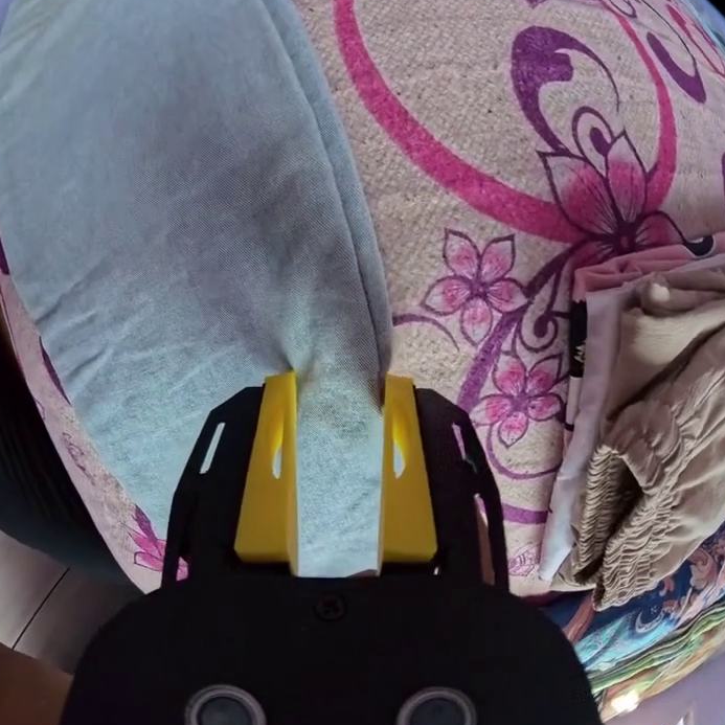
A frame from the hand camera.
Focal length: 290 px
The surface at (x=406, y=231) and the surface at (x=134, y=161) are 6in apart.
Out of the surface at (x=134, y=161) and the surface at (x=117, y=282), closest to the camera is the surface at (x=134, y=161).
The surface at (x=188, y=240) is at a depth of 5in.
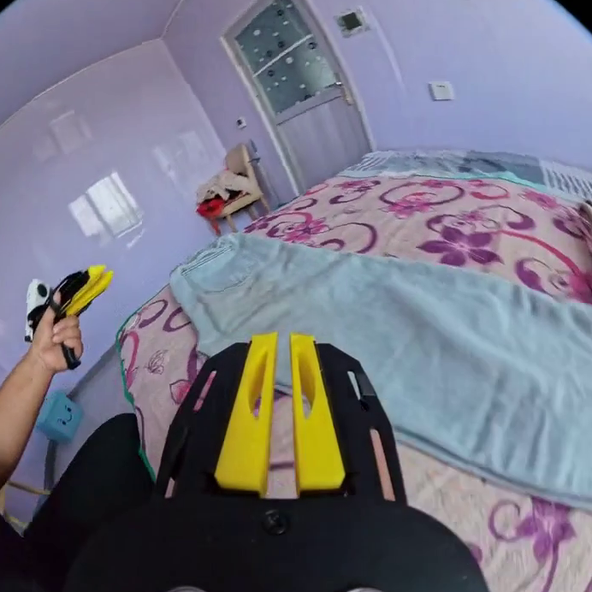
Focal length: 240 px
The surface at (x=160, y=387) and the surface at (x=112, y=463) are 5in apart.
Out of the surface at (x=167, y=352) and the surface at (x=112, y=463), closest to the camera is the surface at (x=112, y=463).
The surface at (x=429, y=287) is at a depth of 12in.
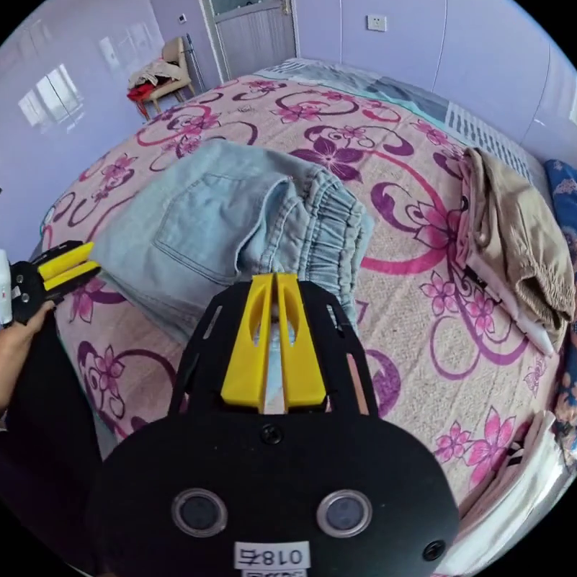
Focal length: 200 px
The surface at (x=363, y=140) and the surface at (x=363, y=277) are 12in apart.
Out of the surface at (x=116, y=179) and the surface at (x=363, y=277), closest to the camera is the surface at (x=363, y=277).
The surface at (x=233, y=127) is at a depth of 15in.
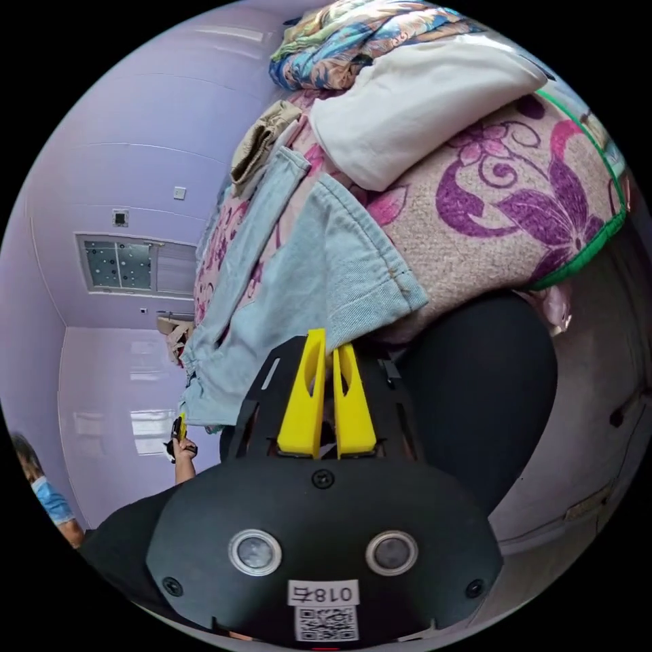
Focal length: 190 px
The surface at (x=487, y=322) and the surface at (x=207, y=301) are 37in apart.
Out of the surface at (x=487, y=322) and the surface at (x=167, y=423), closest to the camera is the surface at (x=487, y=322).
The surface at (x=388, y=400) is at a depth of 3in.
